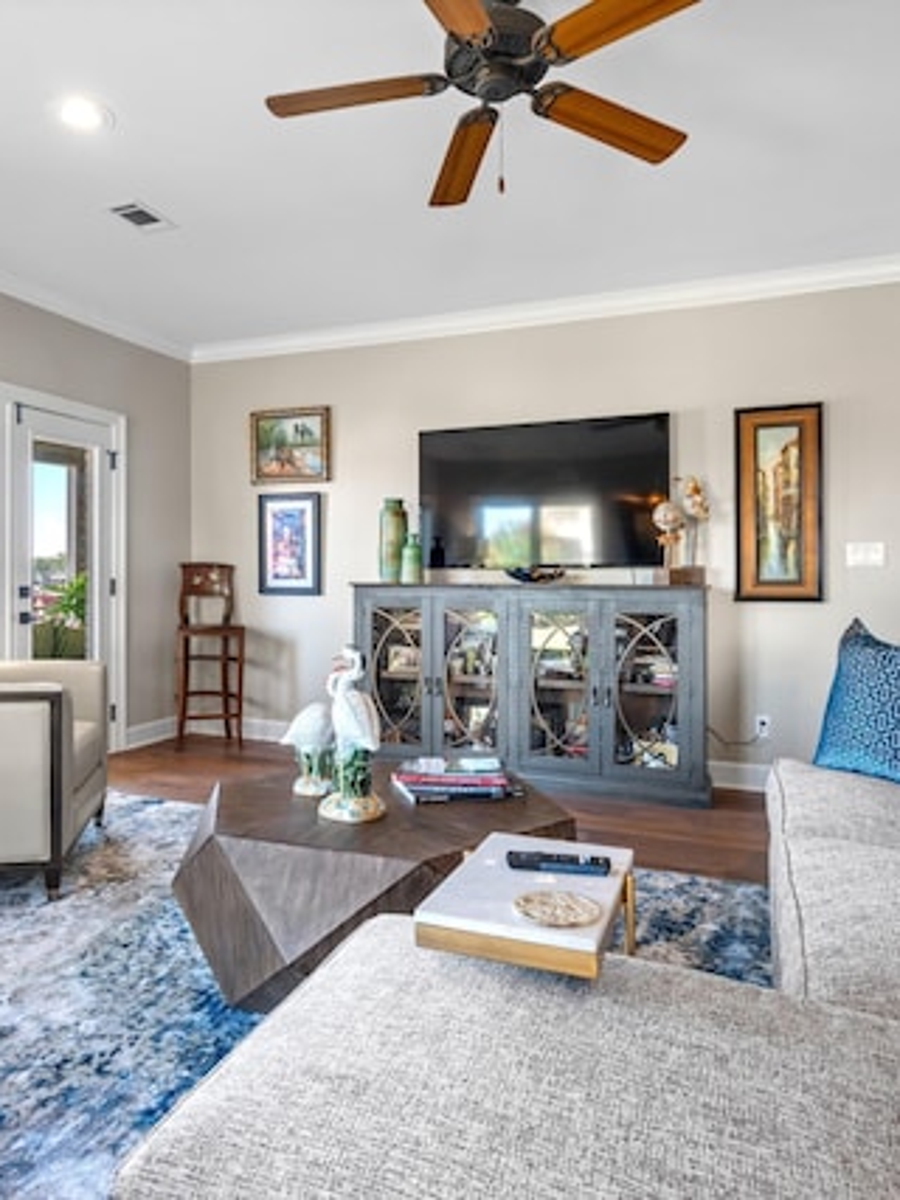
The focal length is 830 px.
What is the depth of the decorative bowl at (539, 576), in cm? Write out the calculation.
Opposite edges: (505, 574), (565, 574)
Physical span across the view ≈ 30.5 cm
Apparent span = 565 - 505 = 60 px
Distance = focal length × physical span / apparent span = 830 × 30.5 / 60 = 421.9 cm
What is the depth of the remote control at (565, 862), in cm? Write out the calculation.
Opposite edges: (506, 859), (612, 865)
Physical span across the view ≈ 18.3 cm
Apparent span = √((612 - 506)² + (865 - 859)²) = 106 px
Distance = focal length × physical span / apparent span = 830 × 18.3 / 106 = 143.3 cm
